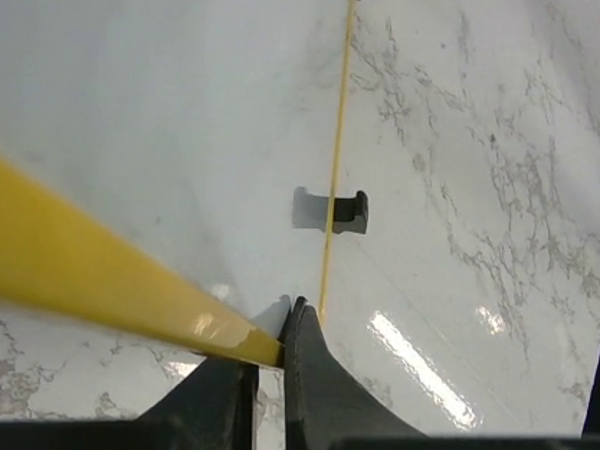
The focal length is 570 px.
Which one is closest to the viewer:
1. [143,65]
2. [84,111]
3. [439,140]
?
[84,111]

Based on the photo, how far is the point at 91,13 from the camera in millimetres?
232

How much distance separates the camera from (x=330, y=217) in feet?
1.010

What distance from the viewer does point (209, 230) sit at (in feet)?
0.846

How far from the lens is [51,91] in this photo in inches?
8.51

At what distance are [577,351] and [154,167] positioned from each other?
0.407 metres

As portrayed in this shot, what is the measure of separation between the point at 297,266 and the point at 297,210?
2.9 cm

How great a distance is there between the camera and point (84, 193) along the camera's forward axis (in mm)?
219

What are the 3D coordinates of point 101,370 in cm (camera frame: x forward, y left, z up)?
(21.8, 7.9, -5.7)

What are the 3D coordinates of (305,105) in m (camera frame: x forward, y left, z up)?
(0.311, -0.003, 0.065)

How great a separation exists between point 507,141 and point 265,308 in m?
0.273

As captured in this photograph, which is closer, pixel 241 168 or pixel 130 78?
pixel 130 78

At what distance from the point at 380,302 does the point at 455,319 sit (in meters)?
0.074

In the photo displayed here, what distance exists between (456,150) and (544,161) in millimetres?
130

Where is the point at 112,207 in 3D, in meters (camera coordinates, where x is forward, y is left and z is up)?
(0.227, 0.076, 0.007)

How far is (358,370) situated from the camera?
0.311 meters

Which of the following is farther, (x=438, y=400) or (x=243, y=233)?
(x=438, y=400)

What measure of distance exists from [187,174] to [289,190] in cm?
6.1

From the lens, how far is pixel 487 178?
1.387ft

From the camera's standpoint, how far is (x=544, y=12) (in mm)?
524

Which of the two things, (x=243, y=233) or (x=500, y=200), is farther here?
(x=500, y=200)

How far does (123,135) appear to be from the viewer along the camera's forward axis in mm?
235

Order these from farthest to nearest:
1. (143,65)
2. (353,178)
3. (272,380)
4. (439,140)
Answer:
(439,140) → (353,178) → (143,65) → (272,380)
